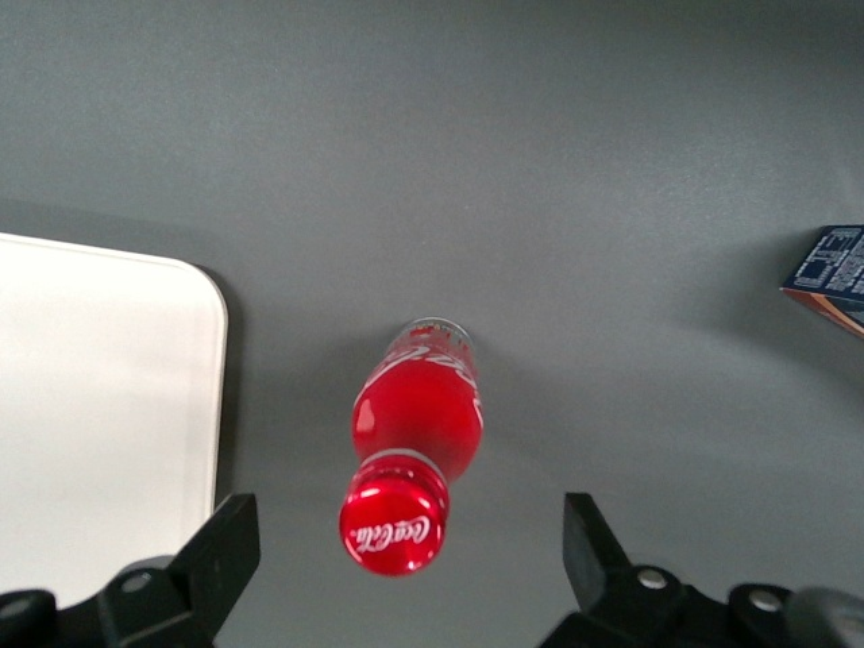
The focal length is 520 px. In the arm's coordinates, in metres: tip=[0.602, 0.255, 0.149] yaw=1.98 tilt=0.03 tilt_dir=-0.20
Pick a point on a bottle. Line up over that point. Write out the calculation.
Bottle: at (419, 415)
Going straight down, the gripper lands at: (405, 503)
Gap right in the image: about 0.003 m
Gap up in the image: about 0.019 m
Image right, in the arm's axes = (cos(yaw), sin(yaw)) = (cos(1.98), sin(1.98)) = (-0.398, 0.917)
Image up, in the arm's axes = (-sin(yaw), cos(yaw)) = (-0.917, -0.398)
Move = gap right * image right + gap up * image up = 0.003 * (-0.398, 0.917) + 0.019 * (-0.917, -0.398) = (-0.019, -0.005) m
Target = tip + move = (0.602, 0.255) + (-0.019, -0.005) = (0.583, 0.250) m
Length of the move = sqrt((-0.019)^2 + (-0.005)^2) = 0.01965 m
Lined up to begin with (within 0.02 m)? 0.01965 < 0.02, so yes
